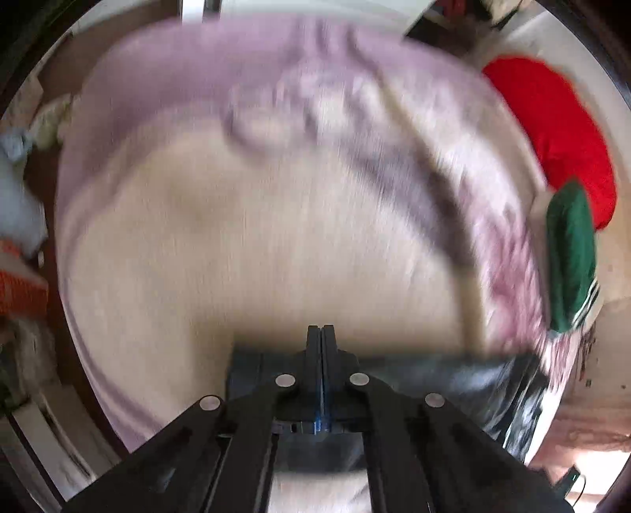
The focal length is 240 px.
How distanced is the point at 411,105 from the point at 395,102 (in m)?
0.039

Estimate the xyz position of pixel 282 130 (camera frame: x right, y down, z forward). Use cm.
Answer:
(-3.4, -14.1, 22.2)

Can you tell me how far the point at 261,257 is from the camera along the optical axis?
193 mm

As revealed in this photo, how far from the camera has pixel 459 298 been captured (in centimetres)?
26.4

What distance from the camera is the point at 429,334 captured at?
0.239 metres

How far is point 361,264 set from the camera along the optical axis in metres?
0.222

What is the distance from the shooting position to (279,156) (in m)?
0.216

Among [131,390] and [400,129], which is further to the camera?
[400,129]

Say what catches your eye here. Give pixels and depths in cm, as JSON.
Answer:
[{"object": "floral blanket", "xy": [276, 245], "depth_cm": 19.9}]

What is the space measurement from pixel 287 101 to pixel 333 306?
232 millimetres

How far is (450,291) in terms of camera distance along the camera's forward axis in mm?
259

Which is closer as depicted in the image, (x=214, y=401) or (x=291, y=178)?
(x=214, y=401)

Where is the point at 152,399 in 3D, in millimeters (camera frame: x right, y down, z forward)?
(-143, 117, 150)

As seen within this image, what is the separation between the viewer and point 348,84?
0.881 ft

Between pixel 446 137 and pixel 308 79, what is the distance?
247 millimetres

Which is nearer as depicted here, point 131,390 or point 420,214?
point 131,390

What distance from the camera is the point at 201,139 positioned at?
0.191 metres

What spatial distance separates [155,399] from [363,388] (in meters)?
0.189
